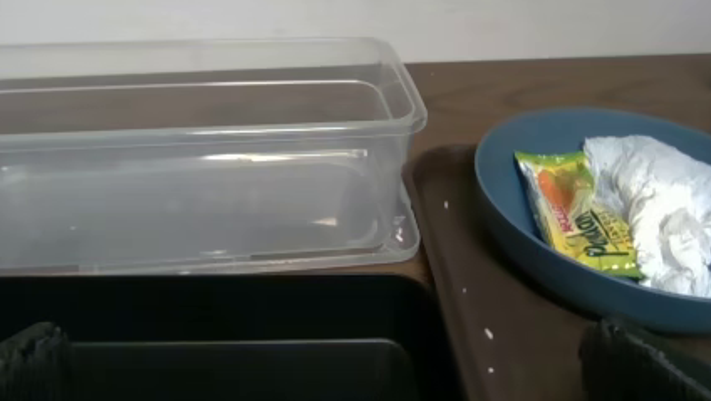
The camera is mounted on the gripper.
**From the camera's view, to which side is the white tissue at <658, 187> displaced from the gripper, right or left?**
right

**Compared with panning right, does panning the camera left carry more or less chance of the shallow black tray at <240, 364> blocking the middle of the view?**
more

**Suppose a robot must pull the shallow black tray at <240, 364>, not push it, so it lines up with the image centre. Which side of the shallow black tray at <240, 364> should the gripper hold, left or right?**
right

